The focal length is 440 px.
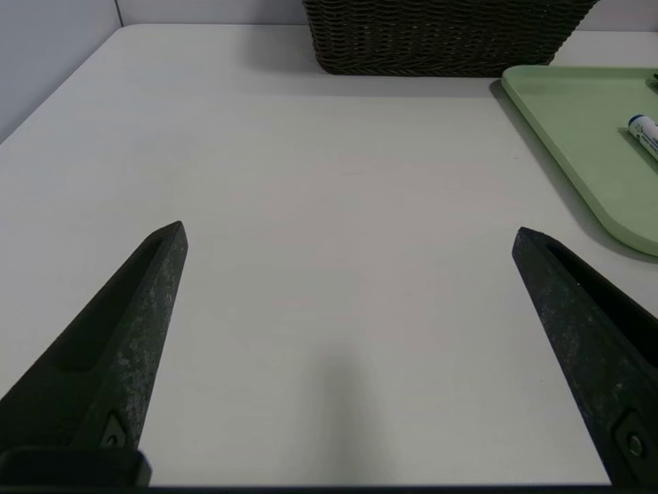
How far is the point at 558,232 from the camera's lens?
274 mm

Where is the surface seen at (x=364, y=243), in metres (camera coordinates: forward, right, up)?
(0.264, 0.021, 0.002)

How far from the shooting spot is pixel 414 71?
1.461ft

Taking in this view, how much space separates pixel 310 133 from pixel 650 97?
12.70 inches

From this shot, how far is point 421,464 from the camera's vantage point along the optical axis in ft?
0.562

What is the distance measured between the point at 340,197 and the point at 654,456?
0.238 meters

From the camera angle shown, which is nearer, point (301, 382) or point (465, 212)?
point (301, 382)

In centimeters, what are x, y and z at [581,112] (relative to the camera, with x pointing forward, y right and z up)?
(39.0, 22.0, 11.7)

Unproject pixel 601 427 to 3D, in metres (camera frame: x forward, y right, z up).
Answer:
(0.088, 0.054, -0.036)

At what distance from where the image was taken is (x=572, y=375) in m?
0.098

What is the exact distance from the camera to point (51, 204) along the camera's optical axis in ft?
0.932

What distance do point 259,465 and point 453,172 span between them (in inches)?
9.28

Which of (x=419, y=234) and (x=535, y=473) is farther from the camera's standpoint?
(x=419, y=234)

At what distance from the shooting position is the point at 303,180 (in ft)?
1.021

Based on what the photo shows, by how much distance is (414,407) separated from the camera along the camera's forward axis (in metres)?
0.188

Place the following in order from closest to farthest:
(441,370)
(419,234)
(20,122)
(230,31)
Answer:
(441,370) < (419,234) < (20,122) < (230,31)

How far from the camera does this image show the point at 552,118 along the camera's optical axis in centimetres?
38.0

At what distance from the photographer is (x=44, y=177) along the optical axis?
308 mm

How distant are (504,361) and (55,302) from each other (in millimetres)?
226

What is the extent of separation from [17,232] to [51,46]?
0.246 metres

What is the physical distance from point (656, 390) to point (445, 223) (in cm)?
21.0

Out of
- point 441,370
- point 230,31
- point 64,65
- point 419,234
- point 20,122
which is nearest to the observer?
point 441,370

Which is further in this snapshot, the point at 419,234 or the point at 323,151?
the point at 323,151
